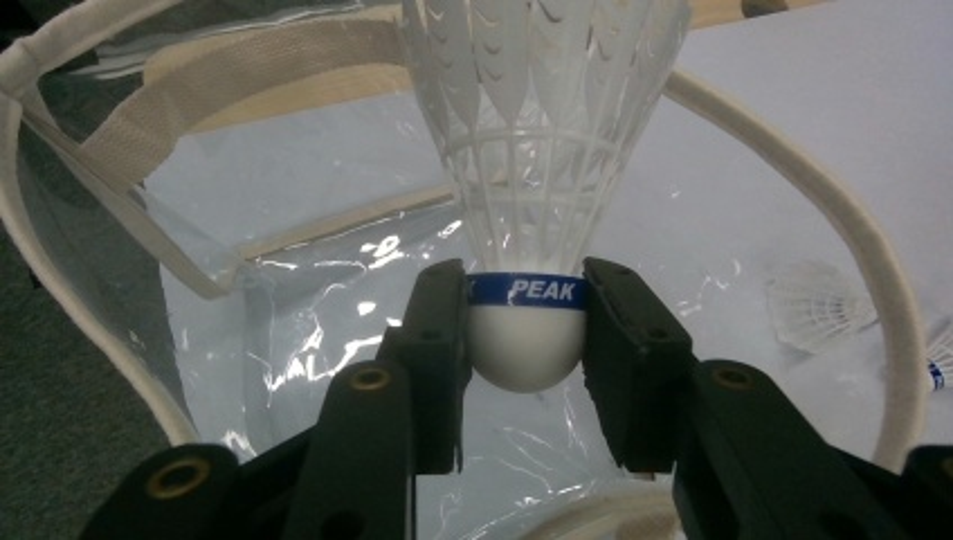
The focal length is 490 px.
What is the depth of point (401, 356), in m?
0.077
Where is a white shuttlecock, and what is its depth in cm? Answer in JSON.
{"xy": [821, 309], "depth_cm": 35.7}
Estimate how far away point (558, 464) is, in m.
0.312
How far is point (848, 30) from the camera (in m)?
0.433
